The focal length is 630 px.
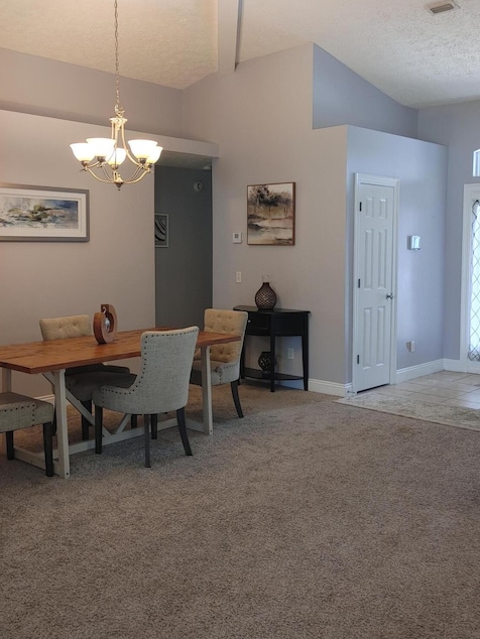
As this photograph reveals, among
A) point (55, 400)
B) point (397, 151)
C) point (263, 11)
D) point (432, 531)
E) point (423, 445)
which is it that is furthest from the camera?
point (397, 151)

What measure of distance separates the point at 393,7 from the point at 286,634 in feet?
15.4

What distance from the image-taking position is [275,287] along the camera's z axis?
20.7ft

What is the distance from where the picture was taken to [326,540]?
3.04 m

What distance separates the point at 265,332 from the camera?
5.99 metres

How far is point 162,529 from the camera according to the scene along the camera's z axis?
313 cm

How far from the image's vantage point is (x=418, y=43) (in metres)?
5.61

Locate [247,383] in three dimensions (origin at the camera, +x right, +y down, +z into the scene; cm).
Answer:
(8, 66, 656)

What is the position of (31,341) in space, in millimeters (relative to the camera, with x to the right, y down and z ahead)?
(-1793, 185, 5359)

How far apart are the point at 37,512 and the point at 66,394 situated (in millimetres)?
877

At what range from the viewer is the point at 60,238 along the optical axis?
550 cm

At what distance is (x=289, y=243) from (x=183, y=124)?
1988 mm

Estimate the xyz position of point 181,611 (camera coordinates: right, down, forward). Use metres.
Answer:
(-0.23, 1.11, 2.42)

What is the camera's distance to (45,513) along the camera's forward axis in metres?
3.30

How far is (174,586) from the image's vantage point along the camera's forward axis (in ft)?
8.54

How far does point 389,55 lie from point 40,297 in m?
3.94

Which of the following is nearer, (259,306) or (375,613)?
(375,613)

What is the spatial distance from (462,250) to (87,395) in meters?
4.69

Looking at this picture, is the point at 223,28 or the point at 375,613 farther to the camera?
the point at 223,28

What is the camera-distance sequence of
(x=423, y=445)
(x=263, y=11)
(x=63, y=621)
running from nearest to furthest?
(x=63, y=621), (x=423, y=445), (x=263, y=11)

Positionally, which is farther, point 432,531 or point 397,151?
point 397,151

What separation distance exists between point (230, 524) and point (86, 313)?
3178 millimetres

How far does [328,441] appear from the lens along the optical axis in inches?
179
